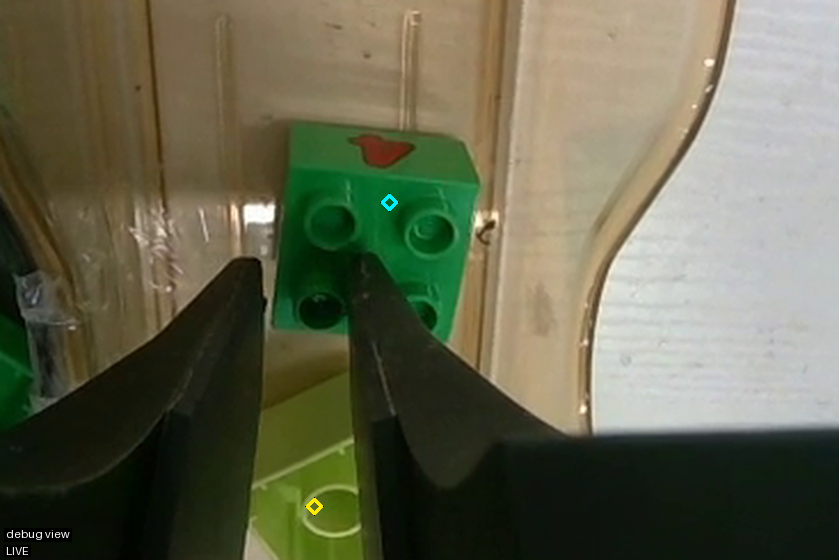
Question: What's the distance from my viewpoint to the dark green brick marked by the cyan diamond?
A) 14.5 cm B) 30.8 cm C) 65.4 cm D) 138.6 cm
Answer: A

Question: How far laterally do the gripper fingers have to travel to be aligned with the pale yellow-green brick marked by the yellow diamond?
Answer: right by 0.1 cm

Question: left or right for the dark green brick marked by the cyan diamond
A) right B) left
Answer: A

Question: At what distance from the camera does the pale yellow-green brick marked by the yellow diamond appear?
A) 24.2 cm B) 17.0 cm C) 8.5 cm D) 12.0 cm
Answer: B

